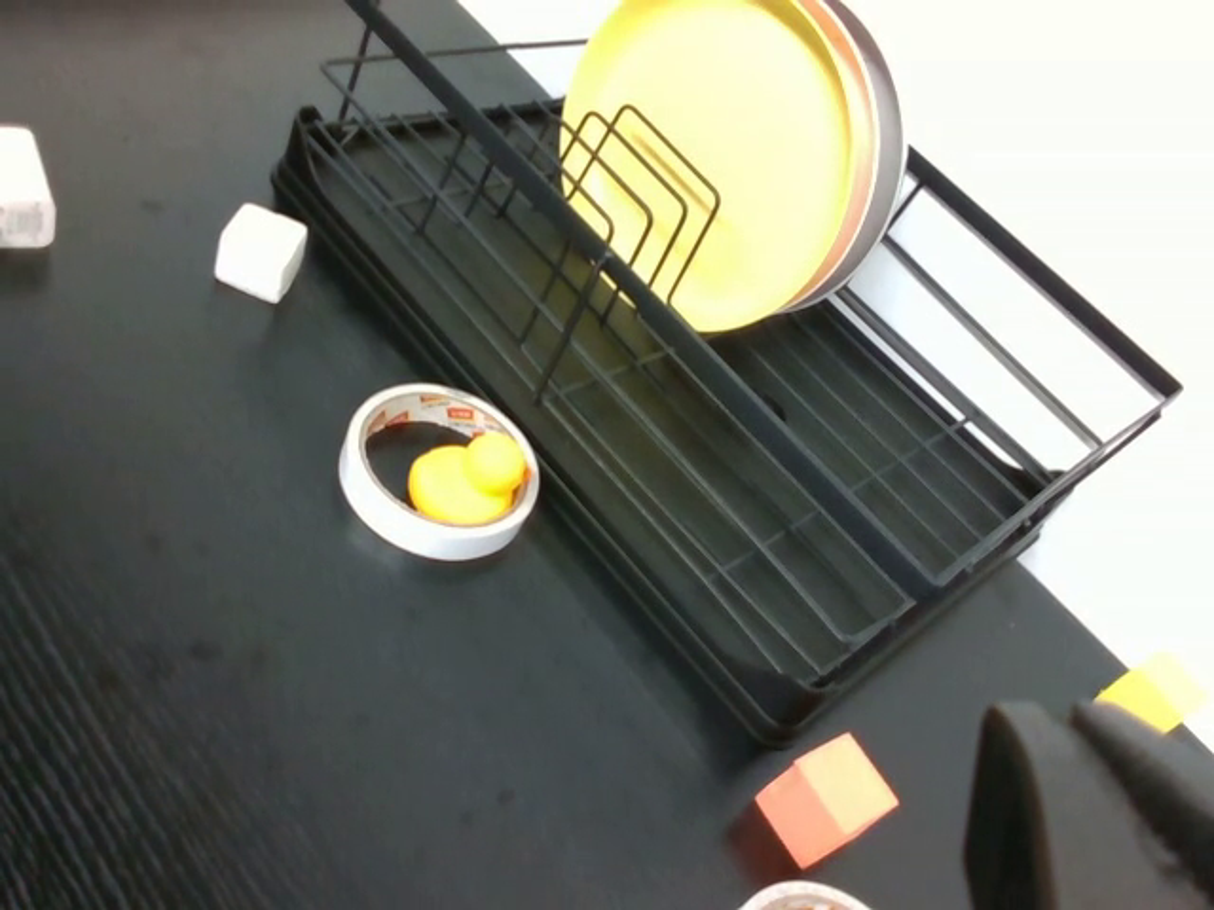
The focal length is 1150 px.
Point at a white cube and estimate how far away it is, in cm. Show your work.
Position in the image: (258, 260)
Opposite edges: (221, 235), (299, 269)
Apparent size = sqrt((299 - 221)**2 + (269 - 235)**2) = 85 px
True size ~ 4.1 cm
Distance = focal length * true size / apparent size = 1150 * 4.1 / 85 = 55.5 cm
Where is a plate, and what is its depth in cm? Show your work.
Position in the image: (706, 137)
Opposite edges: (564, 165), (852, 165)
Apparent size = 852 - 564 = 288 px
True size ~ 17.0 cm
Distance = focal length * true size / apparent size = 1150 * 17.0 / 288 = 67.9 cm
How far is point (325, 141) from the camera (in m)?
0.637
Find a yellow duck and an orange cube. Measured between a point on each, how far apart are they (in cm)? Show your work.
Yellow duck: pixel (461, 484), depth ~ 52.6 cm
Orange cube: pixel (831, 795), depth ~ 49.2 cm
Gap across the image ~ 20.9 cm
Depth gap = 52.6 - 49.2 = 3.4 cm
Distance = sqrt(gap across the image**2 + depth gap**2) = sqrt(20.9**2 + 3.4**2) = 21.2 cm
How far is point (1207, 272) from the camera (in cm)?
63.5
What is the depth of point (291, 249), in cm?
57.4
